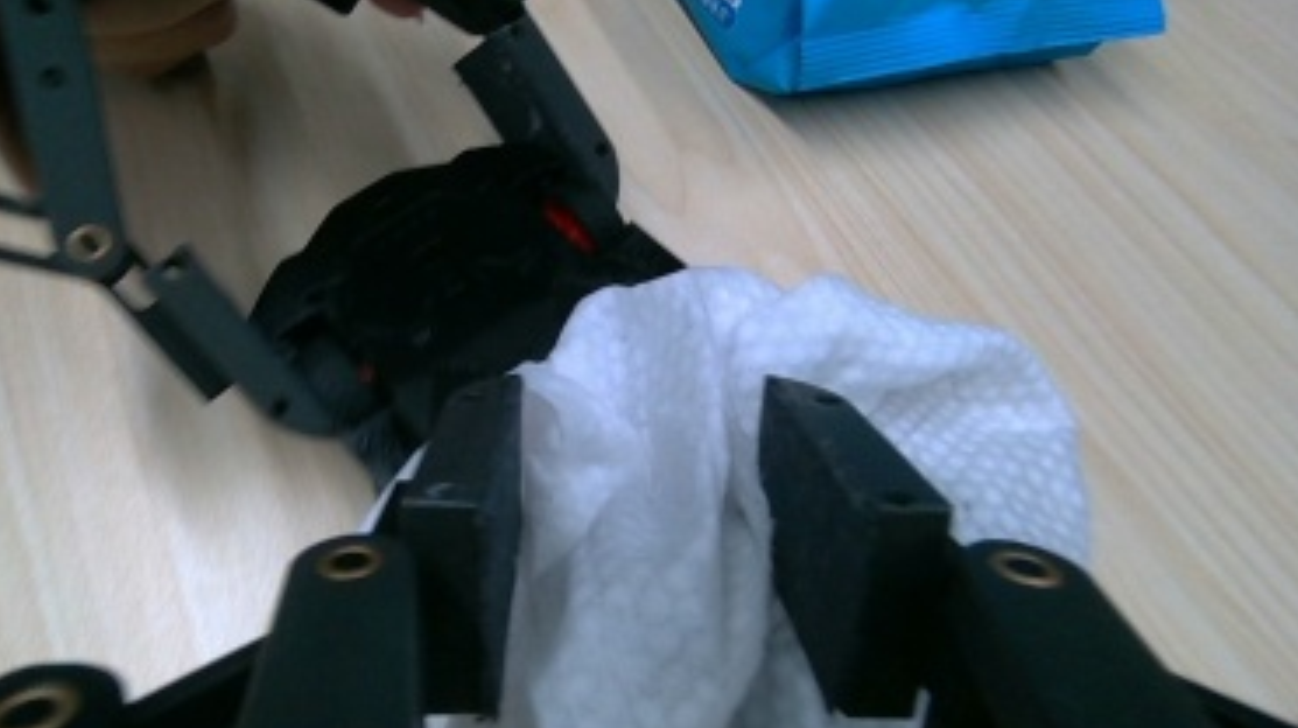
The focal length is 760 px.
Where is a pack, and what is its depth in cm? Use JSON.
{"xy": [809, 22], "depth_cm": 17.9}
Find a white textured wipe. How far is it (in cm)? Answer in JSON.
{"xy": [662, 705], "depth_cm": 8.1}
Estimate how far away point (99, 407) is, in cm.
15.2
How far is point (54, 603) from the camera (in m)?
0.134
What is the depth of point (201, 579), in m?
0.138
